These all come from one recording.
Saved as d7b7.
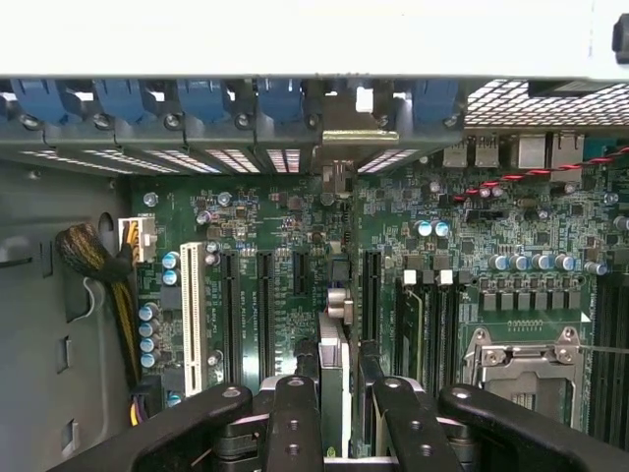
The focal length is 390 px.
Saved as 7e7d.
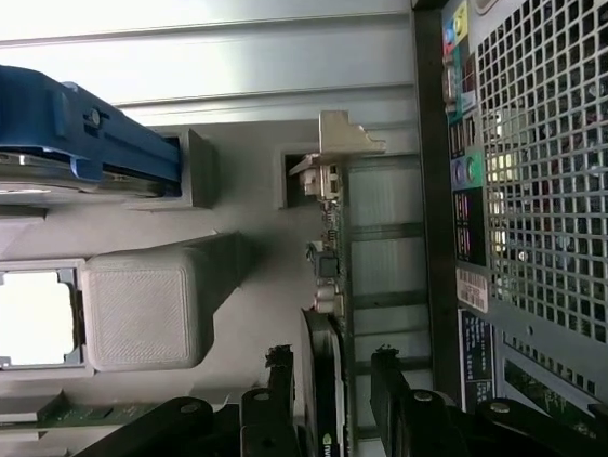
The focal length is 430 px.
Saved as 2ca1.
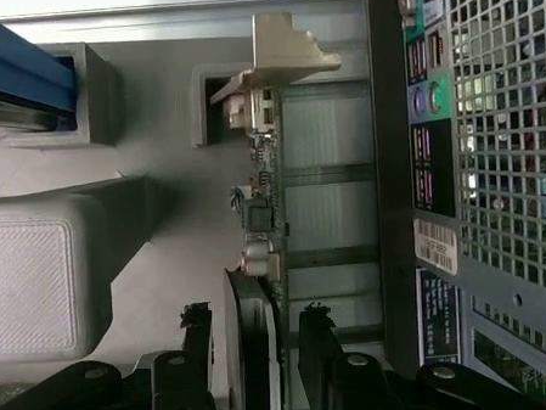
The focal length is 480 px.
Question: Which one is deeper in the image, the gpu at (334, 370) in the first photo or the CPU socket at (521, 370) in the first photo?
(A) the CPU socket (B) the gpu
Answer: A

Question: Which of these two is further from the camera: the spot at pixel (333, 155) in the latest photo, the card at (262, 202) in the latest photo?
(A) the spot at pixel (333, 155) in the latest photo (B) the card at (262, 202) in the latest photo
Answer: A

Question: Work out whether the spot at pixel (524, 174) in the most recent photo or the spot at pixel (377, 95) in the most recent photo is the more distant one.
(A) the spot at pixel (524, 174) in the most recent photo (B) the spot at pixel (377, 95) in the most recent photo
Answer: B

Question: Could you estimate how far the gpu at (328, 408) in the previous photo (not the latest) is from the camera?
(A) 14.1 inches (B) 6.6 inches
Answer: B

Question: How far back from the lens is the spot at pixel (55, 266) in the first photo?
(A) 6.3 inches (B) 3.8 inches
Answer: A

